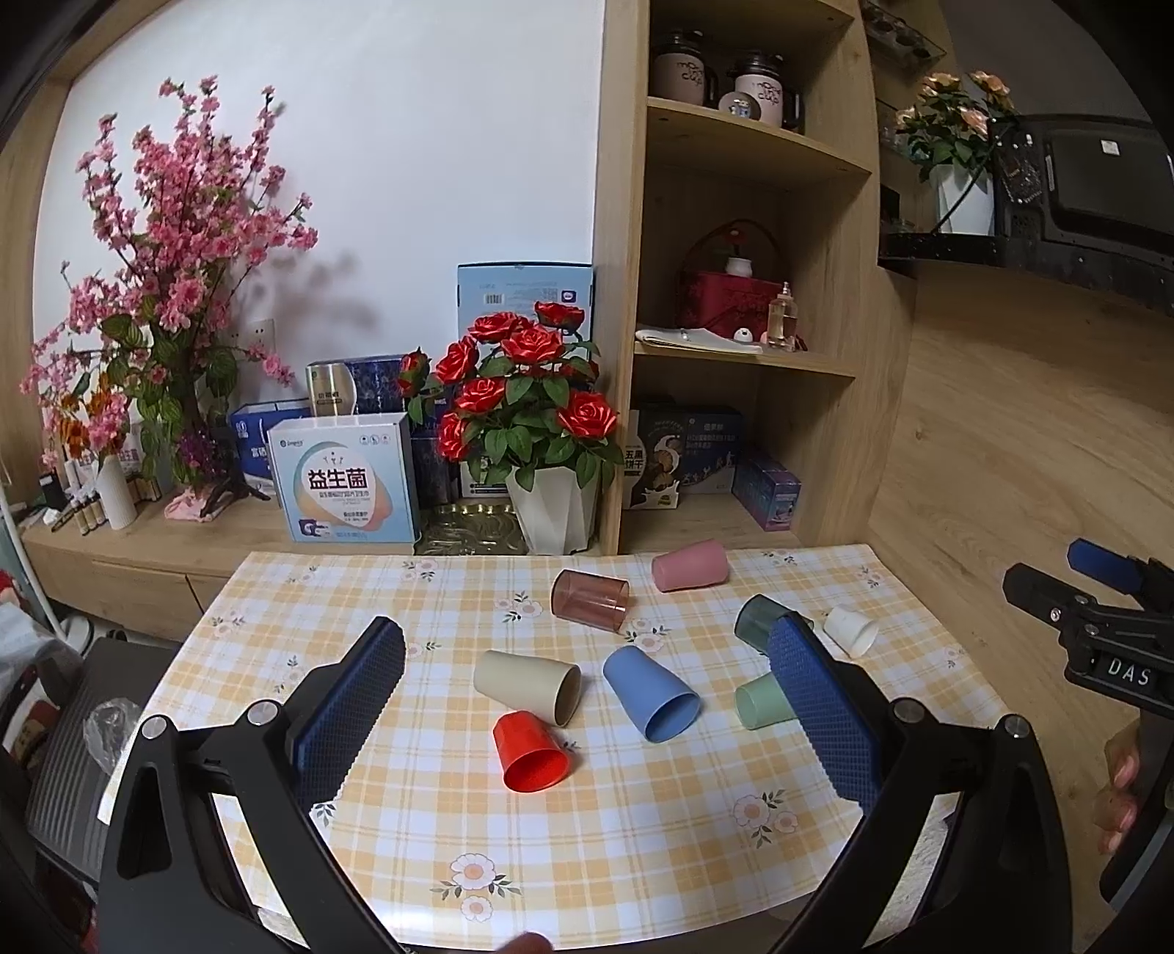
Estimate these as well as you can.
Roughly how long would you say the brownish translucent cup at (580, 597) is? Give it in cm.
10
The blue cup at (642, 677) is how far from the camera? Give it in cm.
44
